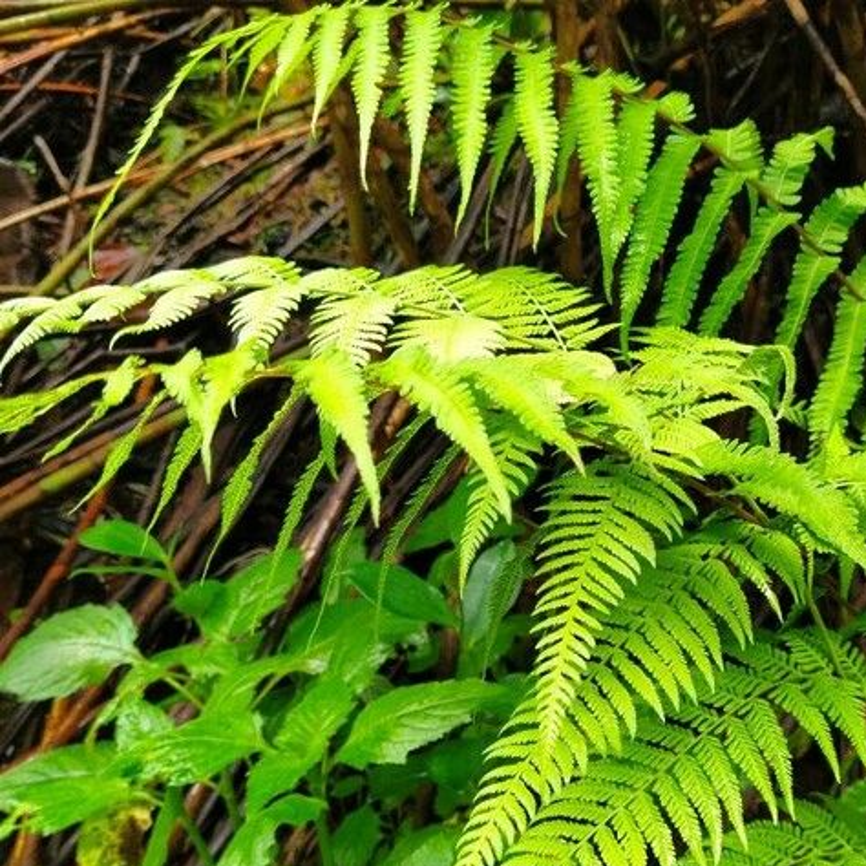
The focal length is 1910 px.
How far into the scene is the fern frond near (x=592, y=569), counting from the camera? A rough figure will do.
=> 0.75 m, roughly.
